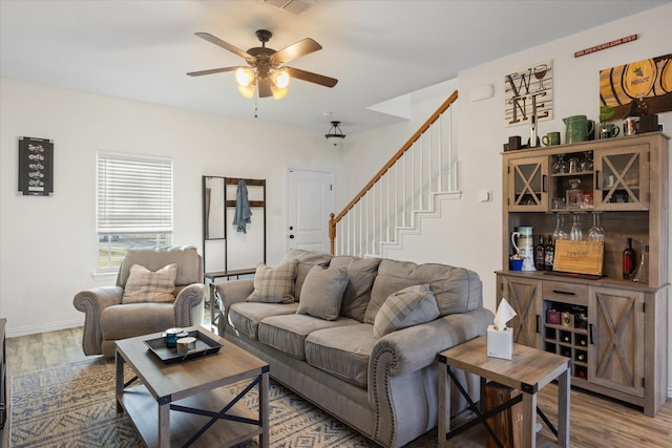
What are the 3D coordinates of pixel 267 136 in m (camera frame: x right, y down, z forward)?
(-1.09, -1.38, 6.13)

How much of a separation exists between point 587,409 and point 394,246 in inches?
99.0

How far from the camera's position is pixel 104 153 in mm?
4699

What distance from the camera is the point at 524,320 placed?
10.2 feet

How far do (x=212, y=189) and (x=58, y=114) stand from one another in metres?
1.95

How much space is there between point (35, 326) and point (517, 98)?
5581 millimetres

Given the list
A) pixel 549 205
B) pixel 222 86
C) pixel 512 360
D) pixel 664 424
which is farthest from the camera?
pixel 222 86

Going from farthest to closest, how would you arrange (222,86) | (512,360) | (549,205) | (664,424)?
(222,86) → (549,205) → (664,424) → (512,360)

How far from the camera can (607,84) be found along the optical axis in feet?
9.83

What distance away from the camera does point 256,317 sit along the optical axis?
3088 mm

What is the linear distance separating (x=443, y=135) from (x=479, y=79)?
169 centimetres

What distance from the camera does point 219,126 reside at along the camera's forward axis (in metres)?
5.62

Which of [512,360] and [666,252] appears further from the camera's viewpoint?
[666,252]

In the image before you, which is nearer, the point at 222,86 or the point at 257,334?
the point at 257,334

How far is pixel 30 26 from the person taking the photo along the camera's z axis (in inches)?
119

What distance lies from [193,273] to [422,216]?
258 cm

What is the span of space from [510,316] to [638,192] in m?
1.44

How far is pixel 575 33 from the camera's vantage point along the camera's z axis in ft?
10.4

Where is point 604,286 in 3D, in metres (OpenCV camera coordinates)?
(1.85, 0.44, 2.67)

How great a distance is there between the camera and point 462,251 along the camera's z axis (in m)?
3.97

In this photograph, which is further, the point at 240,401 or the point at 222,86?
the point at 222,86

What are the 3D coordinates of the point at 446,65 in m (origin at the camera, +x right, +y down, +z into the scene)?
(1.10, -1.58, 3.84)

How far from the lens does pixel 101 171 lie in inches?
185
